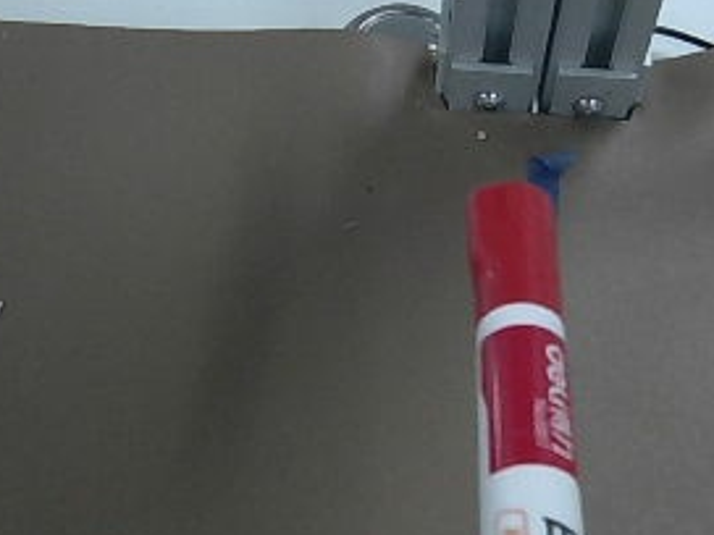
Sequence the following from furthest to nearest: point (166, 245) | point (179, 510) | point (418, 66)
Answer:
point (418, 66)
point (166, 245)
point (179, 510)

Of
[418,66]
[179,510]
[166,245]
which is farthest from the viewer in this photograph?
[418,66]

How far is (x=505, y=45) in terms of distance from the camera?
37.8 centimetres

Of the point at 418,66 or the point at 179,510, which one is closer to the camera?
the point at 179,510

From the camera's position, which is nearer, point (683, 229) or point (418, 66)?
point (683, 229)

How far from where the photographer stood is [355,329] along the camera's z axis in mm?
366

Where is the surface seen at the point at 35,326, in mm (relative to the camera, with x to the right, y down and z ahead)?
(-94, 17, 368)

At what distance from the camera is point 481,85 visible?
0.390 meters

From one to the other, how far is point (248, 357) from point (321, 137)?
8.2 centimetres

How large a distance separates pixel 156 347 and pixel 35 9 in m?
0.268

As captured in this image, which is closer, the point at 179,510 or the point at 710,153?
the point at 179,510

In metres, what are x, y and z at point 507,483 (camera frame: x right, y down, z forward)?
(0.022, 0.032, 0.176)

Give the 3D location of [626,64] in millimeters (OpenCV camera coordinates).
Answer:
(85, -64, 379)

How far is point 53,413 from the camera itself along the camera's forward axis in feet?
1.161

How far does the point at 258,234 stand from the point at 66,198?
2.42 inches

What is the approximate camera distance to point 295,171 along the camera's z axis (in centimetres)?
39.6

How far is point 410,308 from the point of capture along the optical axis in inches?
14.56

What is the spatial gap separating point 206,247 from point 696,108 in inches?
6.63

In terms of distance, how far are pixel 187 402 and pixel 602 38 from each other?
16.7cm

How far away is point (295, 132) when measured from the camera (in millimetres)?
403

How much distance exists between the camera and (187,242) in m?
0.382

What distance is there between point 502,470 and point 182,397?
0.192 metres

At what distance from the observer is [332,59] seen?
16.32 inches
